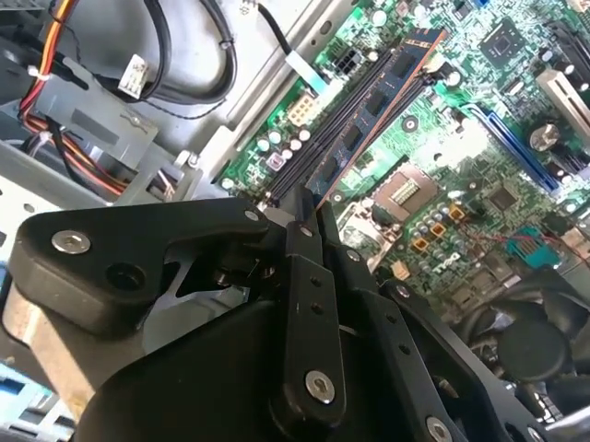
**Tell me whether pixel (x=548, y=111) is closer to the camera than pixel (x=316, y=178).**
No

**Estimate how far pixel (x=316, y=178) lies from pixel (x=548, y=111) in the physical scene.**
~0.201 m

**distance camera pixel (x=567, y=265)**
~0.275 m

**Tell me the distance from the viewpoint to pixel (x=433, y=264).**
~0.322 m

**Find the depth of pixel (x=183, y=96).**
~0.244 m

